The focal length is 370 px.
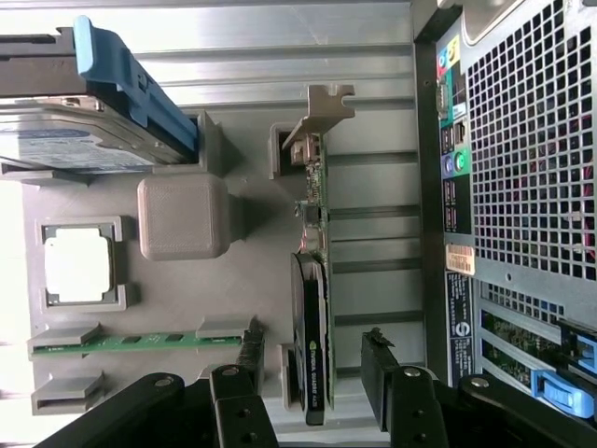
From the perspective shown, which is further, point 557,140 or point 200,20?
point 200,20

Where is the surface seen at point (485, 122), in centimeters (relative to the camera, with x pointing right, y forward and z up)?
(10.4, 20.1, 5.8)

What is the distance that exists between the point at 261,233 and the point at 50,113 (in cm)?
16.2

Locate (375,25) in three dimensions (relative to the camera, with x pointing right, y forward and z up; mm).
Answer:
(57, 268, 149)

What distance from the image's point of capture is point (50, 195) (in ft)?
0.839

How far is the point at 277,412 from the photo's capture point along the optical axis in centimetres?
27.3

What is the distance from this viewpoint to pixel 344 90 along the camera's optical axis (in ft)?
0.472

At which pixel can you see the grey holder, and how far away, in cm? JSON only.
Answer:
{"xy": [182, 219], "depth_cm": 12.3}

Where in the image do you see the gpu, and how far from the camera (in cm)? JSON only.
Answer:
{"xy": [312, 307], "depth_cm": 18.9}

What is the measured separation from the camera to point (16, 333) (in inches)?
10.48

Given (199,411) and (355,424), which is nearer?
(199,411)

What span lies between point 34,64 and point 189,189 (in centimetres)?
5.9

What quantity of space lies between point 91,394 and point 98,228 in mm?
113

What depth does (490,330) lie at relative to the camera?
0.238 meters

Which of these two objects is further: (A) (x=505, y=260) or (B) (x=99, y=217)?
(B) (x=99, y=217)

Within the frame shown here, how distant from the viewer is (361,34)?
268 mm

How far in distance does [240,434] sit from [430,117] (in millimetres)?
237

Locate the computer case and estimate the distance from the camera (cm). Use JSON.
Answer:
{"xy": [522, 140], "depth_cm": 17.0}

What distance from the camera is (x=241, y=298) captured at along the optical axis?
0.267 meters

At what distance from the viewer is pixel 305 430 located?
275mm
